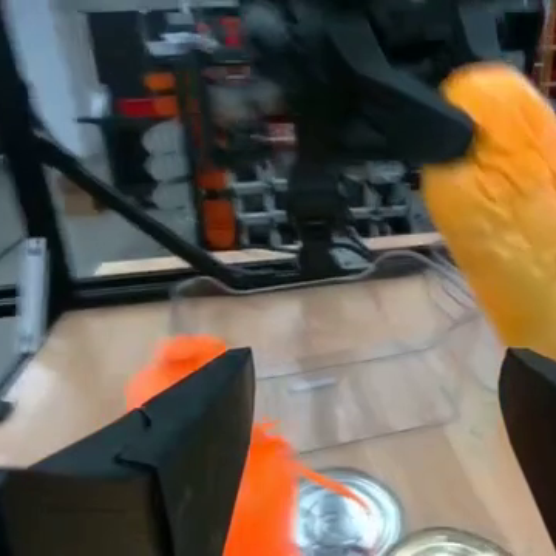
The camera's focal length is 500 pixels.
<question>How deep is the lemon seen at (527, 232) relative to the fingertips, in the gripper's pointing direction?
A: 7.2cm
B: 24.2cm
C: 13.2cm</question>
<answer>A</answer>
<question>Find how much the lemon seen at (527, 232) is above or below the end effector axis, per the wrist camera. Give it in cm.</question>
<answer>1.1cm up</answer>
